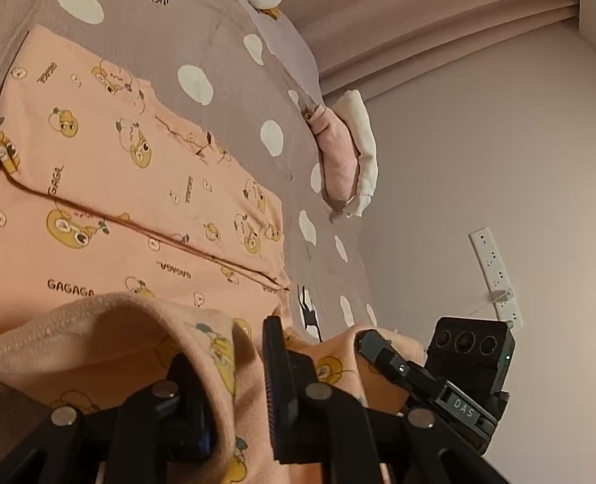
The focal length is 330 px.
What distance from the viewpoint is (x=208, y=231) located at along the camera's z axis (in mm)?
300

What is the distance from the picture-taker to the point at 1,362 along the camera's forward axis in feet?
0.238

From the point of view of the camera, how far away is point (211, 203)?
32.5 cm

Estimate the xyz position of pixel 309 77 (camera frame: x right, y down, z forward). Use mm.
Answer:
(55, -585, 1098)

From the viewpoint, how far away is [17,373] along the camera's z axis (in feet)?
0.253

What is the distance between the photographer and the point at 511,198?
46.11 inches

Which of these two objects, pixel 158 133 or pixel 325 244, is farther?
pixel 325 244

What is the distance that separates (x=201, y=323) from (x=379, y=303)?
1264 mm

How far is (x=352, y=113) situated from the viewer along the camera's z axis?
709 millimetres

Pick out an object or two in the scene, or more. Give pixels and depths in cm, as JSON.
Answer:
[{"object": "garment", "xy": [140, 192], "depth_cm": 23.6}]

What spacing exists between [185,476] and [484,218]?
54.90 inches

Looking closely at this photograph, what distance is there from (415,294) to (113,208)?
1.211m

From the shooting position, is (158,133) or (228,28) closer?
(158,133)

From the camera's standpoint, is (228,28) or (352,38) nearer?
(228,28)

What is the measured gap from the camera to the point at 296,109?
667 millimetres

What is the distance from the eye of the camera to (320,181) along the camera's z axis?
0.760 m

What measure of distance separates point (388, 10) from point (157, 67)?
1.315 metres

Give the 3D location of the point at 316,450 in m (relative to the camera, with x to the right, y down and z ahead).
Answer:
(0.006, 0.047, 0.066)
